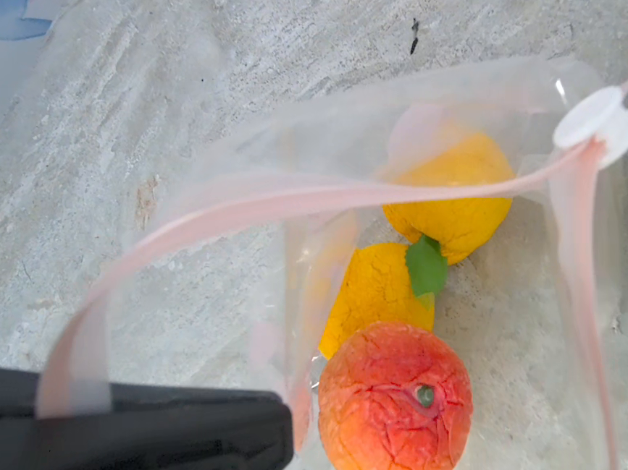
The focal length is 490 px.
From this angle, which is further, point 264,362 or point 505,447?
point 264,362

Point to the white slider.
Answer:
[597, 124]

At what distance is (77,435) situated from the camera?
0.09 metres

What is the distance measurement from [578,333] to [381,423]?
118mm

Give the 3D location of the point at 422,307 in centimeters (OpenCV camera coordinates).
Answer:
(5.3, 3.3, 23.1)

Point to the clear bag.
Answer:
(521, 366)

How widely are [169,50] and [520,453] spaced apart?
1.197 ft

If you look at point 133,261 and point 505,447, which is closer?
point 505,447

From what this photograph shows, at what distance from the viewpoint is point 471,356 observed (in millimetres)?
246

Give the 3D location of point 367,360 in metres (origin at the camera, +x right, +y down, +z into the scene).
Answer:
(0.021, 0.045, 0.185)

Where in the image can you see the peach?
[395,410]

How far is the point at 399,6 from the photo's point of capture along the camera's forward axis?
12.65 inches

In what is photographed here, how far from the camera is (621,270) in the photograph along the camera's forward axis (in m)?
0.22

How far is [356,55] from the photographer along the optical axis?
0.33m

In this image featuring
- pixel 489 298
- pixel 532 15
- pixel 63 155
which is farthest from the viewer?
pixel 63 155

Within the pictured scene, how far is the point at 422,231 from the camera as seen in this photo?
0.741 feet

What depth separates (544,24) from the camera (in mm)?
269

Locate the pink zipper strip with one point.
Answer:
[246, 211]

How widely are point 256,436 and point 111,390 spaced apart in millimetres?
30

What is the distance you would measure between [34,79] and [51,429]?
466 millimetres

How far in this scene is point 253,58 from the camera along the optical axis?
14.63 inches
